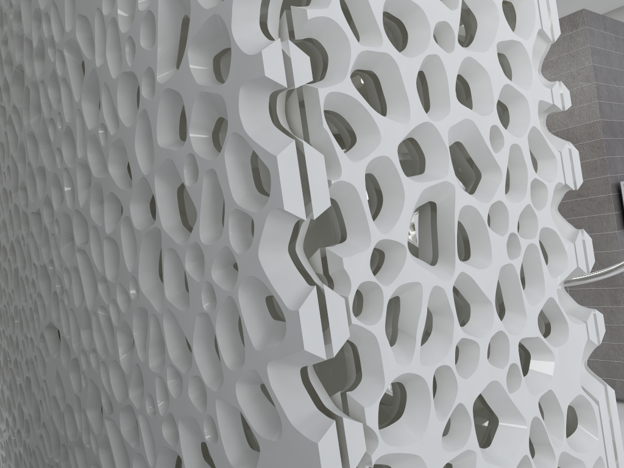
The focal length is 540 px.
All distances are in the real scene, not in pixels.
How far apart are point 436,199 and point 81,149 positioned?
4.43 feet

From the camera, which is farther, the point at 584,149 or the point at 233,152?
the point at 584,149

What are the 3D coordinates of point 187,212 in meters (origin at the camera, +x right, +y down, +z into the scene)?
(-0.35, -0.06, 1.53)

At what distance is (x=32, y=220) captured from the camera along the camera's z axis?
2.71 meters

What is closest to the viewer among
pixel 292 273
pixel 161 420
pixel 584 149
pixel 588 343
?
pixel 292 273

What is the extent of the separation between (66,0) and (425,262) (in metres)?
1.58

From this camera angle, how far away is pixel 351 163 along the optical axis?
3.82ft

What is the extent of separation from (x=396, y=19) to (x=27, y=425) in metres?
3.34

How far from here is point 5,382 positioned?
385 cm

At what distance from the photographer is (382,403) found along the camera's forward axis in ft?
8.27

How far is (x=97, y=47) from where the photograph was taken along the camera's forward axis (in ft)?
5.74

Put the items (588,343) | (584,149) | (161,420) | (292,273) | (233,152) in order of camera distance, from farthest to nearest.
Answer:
(584,149)
(588,343)
(161,420)
(233,152)
(292,273)

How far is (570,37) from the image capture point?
3917mm

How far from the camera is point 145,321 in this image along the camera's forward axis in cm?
175

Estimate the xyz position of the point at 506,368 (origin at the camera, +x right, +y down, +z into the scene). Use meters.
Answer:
(0.52, 0.36, 1.44)

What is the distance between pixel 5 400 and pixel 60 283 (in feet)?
6.76

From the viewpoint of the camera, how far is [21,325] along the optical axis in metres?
3.24

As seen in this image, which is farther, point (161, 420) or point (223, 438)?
point (161, 420)

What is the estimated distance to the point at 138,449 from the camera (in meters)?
1.83

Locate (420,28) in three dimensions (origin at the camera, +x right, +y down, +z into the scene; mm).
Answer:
(279, -529, 1394)

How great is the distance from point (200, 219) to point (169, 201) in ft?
0.78

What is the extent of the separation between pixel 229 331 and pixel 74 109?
46.2 inches

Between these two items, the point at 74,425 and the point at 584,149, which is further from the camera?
the point at 584,149
